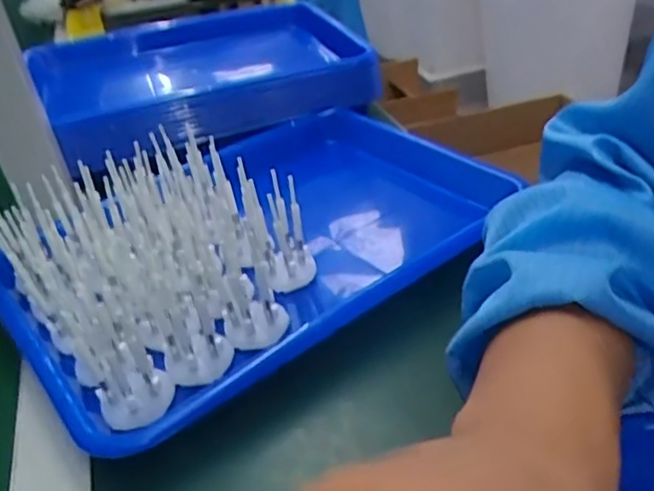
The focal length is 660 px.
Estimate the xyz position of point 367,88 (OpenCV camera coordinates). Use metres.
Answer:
(0.039, -0.149, 0.631)

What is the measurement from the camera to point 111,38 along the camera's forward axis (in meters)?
0.742

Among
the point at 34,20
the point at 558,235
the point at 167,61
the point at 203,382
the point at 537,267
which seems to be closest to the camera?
the point at 537,267

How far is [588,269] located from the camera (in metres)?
0.267

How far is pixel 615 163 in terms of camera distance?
33.4cm

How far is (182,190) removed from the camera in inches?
19.15

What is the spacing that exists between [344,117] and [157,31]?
0.903ft

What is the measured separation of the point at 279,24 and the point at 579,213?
0.566 meters

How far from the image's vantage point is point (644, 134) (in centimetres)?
32.6

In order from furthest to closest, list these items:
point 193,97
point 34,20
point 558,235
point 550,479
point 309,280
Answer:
point 34,20 → point 193,97 → point 309,280 → point 558,235 → point 550,479

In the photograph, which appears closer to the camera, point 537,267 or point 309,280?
point 537,267

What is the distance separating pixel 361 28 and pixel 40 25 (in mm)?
1545

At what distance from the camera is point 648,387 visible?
0.932ft

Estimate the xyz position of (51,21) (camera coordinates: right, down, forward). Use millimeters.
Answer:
(-433, -353, 1074)

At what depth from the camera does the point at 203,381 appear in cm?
37.7

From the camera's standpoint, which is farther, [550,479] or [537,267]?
[537,267]

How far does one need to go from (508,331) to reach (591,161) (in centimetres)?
12.3

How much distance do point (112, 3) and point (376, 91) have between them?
54.9 centimetres

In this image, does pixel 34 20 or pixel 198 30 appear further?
pixel 34 20

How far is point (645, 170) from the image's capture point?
32.3cm

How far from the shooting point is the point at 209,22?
794 millimetres

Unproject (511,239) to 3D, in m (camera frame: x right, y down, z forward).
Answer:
(0.089, -0.003, 0.316)
